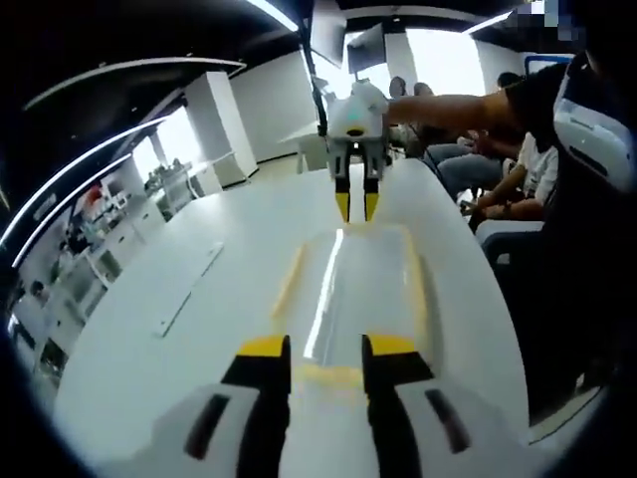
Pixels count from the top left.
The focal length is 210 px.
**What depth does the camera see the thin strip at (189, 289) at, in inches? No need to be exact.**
Roughly 16 inches.

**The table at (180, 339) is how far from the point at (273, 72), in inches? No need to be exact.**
It comes to 212 inches.

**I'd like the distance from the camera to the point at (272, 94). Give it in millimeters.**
Looks like 4002 millimeters.

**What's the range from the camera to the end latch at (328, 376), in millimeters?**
Depth: 206 millimeters.

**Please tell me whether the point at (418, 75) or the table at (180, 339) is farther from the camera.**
The point at (418, 75) is deeper.

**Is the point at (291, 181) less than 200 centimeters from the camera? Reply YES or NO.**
YES

